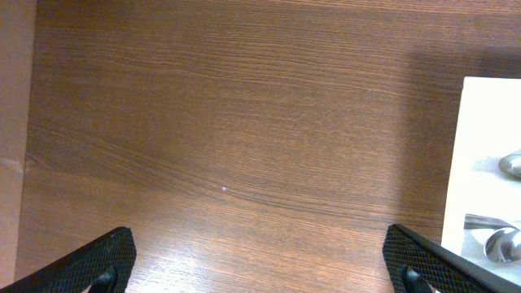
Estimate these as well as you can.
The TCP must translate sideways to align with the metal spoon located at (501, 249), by 277mm to the right.
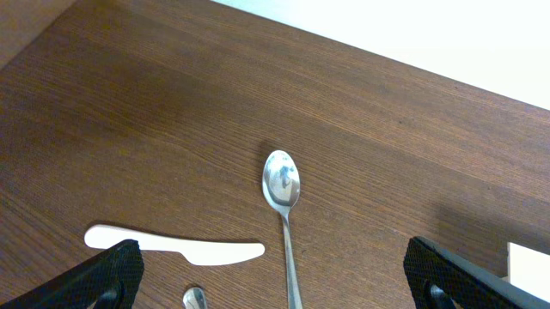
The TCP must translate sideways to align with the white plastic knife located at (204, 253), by 69mm to the left.
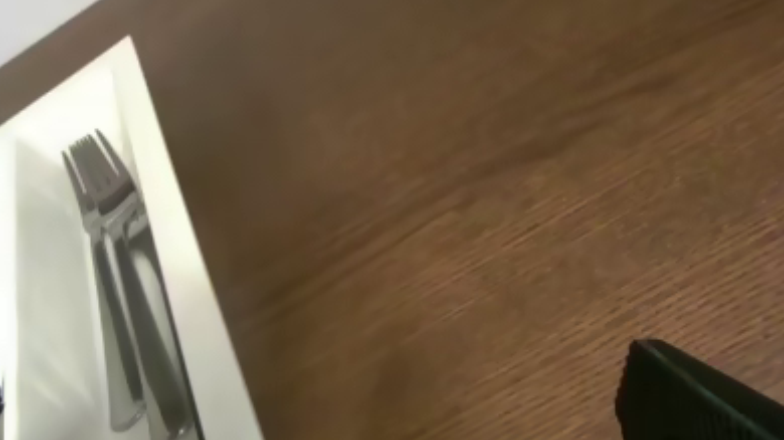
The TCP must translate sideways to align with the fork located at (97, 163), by 118mm to the left.
